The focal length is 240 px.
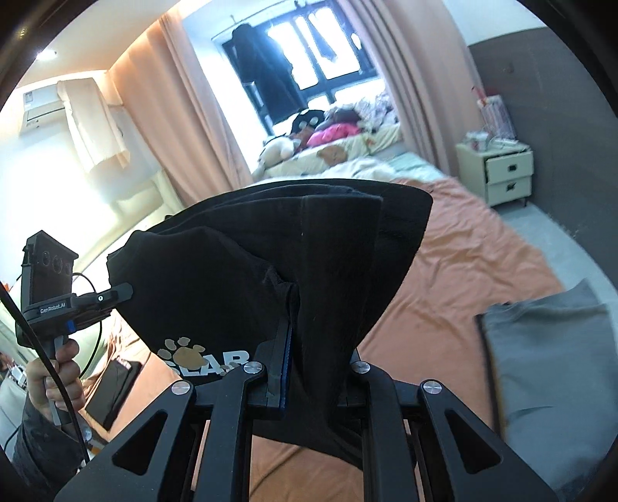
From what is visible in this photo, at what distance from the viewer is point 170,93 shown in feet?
4.143

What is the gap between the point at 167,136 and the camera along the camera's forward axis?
4.809 ft

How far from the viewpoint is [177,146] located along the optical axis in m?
1.530

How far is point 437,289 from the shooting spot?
50.7 cm

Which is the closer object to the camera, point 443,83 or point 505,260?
point 505,260

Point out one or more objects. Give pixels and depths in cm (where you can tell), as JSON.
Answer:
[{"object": "grey folded cloth", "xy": [552, 367]}, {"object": "black garment", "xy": [270, 251]}, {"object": "cream nightstand", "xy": [506, 174], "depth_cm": 100.8}, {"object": "paw-print logo", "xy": [185, 353]}]

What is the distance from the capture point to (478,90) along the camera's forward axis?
3.355 feet

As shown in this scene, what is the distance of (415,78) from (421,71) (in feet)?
0.256

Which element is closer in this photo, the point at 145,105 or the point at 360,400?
the point at 360,400

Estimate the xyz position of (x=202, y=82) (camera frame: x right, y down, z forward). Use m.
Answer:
(-0.762, -1.305, 1.292)

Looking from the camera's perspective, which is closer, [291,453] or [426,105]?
[291,453]

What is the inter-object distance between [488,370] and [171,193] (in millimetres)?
2132

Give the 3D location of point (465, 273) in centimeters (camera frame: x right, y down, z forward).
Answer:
(37.8, 2.7, 50.1)

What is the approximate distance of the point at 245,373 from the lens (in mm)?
76

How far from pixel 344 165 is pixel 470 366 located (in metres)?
1.302

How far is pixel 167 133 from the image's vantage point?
4.776 ft

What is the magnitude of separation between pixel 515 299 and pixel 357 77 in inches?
91.39

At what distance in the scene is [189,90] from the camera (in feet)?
4.085
